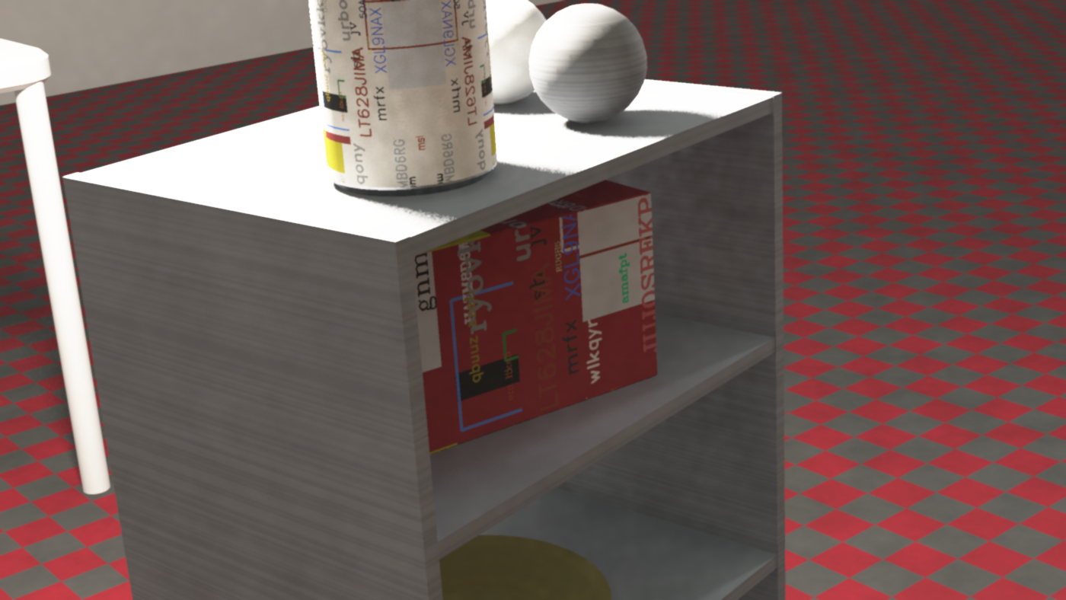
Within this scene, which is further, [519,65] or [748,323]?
[748,323]

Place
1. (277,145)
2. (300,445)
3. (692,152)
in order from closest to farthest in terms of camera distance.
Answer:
(300,445)
(277,145)
(692,152)

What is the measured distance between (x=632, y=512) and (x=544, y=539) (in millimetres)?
60

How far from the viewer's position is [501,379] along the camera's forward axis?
2.388 feet

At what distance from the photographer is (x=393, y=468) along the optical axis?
62.5 centimetres

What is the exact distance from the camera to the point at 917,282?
2092 millimetres

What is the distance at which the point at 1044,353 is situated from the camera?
182.8cm

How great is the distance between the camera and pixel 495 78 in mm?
780

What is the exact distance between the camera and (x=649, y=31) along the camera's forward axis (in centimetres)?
406.3

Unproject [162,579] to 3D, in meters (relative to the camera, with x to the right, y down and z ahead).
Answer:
(-0.182, 0.137, 0.762)

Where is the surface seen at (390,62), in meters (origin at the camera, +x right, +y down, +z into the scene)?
(-0.057, -0.096, 0.624)

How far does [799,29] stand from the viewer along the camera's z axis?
155.96 inches

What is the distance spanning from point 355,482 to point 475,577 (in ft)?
0.743

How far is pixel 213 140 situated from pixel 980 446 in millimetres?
1065

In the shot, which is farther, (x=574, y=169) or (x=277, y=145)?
(x=277, y=145)

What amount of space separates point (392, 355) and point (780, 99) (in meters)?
0.287

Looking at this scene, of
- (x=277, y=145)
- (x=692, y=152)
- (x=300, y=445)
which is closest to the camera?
(x=300, y=445)

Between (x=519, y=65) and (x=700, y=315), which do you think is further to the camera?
(x=700, y=315)

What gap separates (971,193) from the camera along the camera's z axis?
247.3 centimetres

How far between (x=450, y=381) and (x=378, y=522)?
0.092 metres

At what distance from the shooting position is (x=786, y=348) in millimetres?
1894

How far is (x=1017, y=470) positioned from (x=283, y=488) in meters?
1.057

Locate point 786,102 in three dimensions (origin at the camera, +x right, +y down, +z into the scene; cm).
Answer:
(51.8, -40.4, 317.5)
